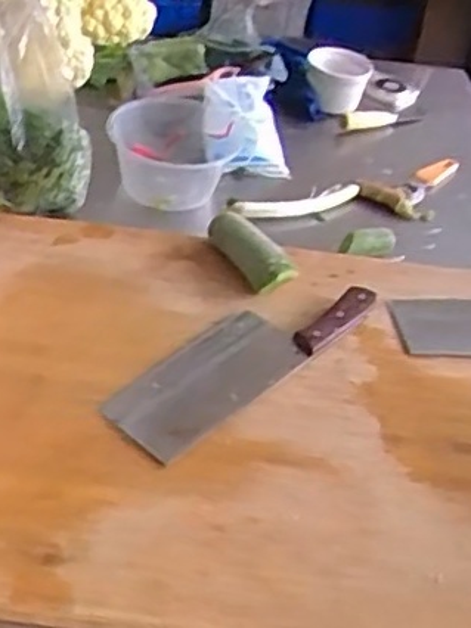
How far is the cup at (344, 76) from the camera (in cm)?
129.1
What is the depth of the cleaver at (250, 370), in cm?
85.3
